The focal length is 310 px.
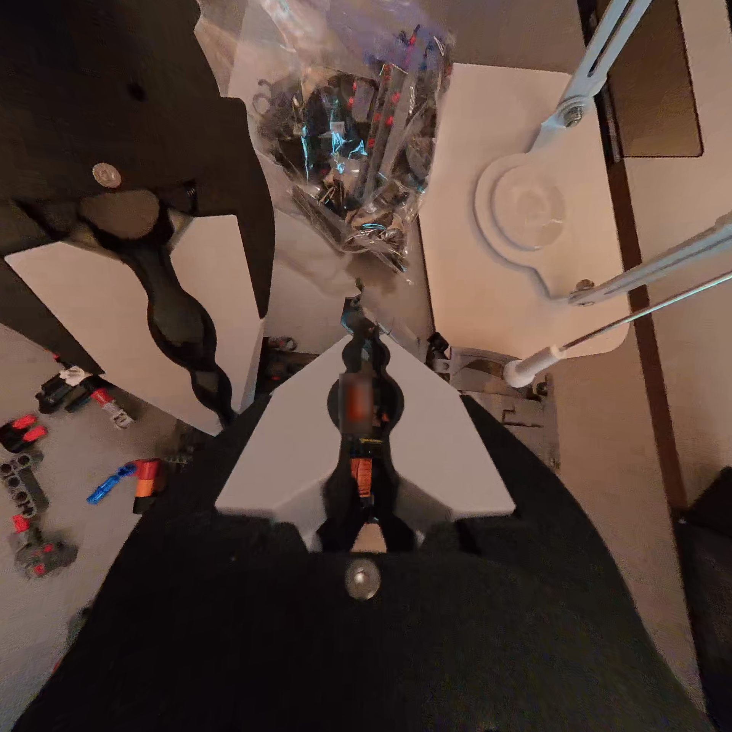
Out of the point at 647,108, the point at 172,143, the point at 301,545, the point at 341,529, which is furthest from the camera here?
the point at 647,108

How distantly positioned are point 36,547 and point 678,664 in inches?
17.50

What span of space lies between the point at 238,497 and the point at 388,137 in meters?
0.20

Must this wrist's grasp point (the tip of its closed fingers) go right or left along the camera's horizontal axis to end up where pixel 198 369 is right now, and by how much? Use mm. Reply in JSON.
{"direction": "left", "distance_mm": 88}

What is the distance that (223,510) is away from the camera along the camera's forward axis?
63 mm

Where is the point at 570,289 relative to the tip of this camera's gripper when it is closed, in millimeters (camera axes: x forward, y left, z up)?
(82, -156, 43)

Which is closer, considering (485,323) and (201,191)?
(201,191)

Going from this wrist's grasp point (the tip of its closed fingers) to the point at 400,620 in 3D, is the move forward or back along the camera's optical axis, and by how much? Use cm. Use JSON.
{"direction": "back", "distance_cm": 10.8}

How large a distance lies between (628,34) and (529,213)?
0.319 feet

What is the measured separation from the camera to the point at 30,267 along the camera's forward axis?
0.09 meters

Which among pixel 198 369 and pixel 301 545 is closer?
pixel 301 545

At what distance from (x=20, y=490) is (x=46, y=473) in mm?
11

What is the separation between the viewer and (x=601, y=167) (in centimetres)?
25.0

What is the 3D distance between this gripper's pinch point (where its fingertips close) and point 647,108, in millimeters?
346

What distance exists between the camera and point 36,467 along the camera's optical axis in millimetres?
164

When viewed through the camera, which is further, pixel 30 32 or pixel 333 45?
pixel 333 45

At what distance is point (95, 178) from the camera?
8.3 centimetres

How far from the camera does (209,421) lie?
0.14 metres

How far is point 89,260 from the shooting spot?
0.299ft

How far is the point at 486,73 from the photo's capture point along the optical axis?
0.23m

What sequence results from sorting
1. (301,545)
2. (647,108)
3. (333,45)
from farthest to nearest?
(647,108), (333,45), (301,545)

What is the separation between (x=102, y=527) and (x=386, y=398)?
0.18 metres

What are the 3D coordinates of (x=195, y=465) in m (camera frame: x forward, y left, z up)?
(0.072, 0.040, -0.023)

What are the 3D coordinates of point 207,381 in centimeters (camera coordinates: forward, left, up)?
(16.9, 8.7, -0.8)

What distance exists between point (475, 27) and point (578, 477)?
0.35 m

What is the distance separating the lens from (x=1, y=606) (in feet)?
0.52

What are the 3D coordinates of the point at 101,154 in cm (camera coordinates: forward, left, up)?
(8.2, 7.1, 5.6)
